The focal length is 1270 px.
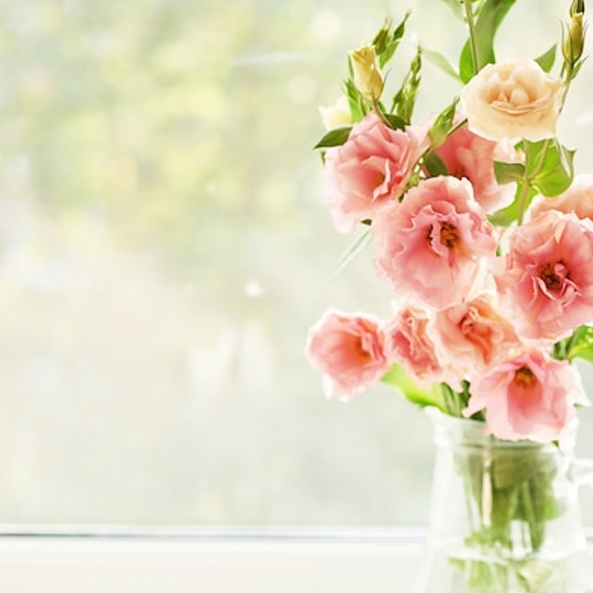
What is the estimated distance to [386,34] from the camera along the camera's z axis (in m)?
0.86

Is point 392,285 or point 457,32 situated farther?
point 457,32

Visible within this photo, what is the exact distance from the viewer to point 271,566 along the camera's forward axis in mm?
1241

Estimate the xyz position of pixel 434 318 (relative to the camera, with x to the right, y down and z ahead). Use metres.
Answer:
(0.09, 0.01, 0.85)

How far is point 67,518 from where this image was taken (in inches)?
51.9

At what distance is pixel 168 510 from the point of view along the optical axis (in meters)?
1.32

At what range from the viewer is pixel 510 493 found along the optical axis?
915mm

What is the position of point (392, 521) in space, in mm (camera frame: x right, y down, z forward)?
(100, 233, 1308)

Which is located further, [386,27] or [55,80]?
[55,80]

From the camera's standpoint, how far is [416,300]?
82 centimetres

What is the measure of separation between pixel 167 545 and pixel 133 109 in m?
0.44

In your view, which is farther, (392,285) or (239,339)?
(239,339)

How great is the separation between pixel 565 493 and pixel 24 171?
66 centimetres

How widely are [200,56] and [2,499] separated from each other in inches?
19.6

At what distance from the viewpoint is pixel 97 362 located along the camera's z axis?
1314mm

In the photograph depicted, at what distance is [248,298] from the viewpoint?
4.26 feet

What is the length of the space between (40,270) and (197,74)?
0.26m

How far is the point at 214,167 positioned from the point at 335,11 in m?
0.20

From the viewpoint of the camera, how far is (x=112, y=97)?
50.8 inches

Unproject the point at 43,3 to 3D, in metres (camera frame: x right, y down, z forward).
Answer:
(-0.25, -0.29, 1.29)

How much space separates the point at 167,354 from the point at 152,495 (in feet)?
0.48
